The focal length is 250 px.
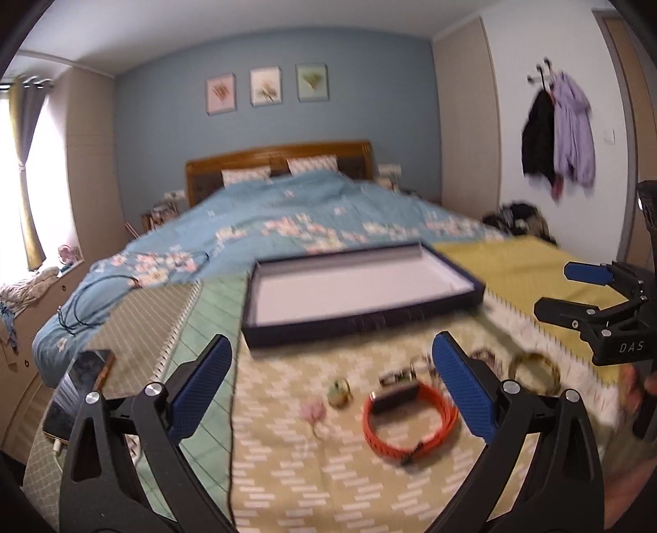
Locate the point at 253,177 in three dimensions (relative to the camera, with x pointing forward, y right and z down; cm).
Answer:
(203.7, -67.5, -75.2)

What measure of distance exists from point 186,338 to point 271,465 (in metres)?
0.198

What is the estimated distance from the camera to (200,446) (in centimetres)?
13.7

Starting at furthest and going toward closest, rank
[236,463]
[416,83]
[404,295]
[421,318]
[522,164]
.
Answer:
1. [416,83]
2. [522,164]
3. [404,295]
4. [421,318]
5. [236,463]

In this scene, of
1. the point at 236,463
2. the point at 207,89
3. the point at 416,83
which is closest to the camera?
the point at 236,463

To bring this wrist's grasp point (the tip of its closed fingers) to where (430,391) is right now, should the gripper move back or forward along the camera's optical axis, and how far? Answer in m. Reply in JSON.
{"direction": "forward", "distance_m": 0.043}

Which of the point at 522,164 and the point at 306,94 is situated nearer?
the point at 522,164

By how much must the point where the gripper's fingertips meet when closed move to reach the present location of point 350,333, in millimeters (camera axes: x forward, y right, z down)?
(135, 21, 39)

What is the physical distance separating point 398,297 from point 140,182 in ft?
9.425

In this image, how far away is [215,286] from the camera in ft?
1.275

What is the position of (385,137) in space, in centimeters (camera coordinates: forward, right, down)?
(233.3, 55.8, -129.9)

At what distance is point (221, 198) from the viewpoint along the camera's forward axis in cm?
174.5

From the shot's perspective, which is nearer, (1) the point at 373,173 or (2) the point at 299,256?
(2) the point at 299,256

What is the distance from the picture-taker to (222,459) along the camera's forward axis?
13.1 centimetres

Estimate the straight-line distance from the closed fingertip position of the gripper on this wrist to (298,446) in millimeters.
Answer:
103

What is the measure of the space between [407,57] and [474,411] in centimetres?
311.0

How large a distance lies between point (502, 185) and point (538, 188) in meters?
0.397

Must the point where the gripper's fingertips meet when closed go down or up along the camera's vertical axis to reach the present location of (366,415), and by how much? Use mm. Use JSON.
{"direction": "down", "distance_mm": 74}

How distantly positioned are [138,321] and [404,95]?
285.7 centimetres

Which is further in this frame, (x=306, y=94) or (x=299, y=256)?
(x=306, y=94)

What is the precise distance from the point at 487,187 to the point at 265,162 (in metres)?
2.043

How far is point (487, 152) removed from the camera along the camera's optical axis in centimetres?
176.8

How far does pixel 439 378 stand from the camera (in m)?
0.200

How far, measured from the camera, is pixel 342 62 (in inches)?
76.72

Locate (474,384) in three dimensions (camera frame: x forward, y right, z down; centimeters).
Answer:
(6.9, 4.9, 4.1)

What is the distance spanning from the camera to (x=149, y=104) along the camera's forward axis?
1725 mm

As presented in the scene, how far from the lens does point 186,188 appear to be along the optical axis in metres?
2.154
